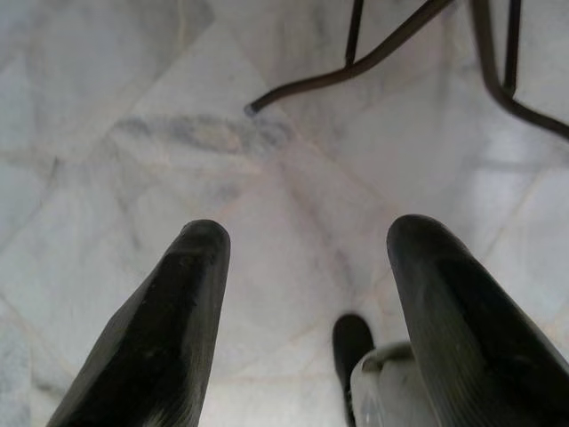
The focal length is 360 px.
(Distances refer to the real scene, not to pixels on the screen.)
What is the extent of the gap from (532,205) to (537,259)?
96mm

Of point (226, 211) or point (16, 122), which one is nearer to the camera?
point (226, 211)

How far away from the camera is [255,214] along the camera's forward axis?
0.69 m

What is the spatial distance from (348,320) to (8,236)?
70.7 cm

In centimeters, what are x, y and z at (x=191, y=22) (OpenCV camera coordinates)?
(-21.8, -43.0, 81.9)

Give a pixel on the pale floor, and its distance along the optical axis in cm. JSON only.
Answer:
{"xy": [133, 108], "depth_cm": 77.5}

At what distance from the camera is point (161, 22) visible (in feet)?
2.73

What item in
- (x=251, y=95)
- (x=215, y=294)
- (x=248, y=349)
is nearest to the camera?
(x=215, y=294)

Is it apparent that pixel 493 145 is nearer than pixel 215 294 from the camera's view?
No

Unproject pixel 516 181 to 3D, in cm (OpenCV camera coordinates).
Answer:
(41.4, -5.5, 64.9)

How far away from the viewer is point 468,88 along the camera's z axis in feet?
2.23

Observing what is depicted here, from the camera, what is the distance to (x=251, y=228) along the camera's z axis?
26.81 inches

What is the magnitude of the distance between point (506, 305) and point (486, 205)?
0.67m

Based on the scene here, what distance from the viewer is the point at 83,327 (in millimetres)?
686

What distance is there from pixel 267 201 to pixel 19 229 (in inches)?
20.60

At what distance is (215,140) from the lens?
0.72 metres

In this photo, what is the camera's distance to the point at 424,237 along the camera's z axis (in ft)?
0.29

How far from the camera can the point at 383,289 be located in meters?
0.64
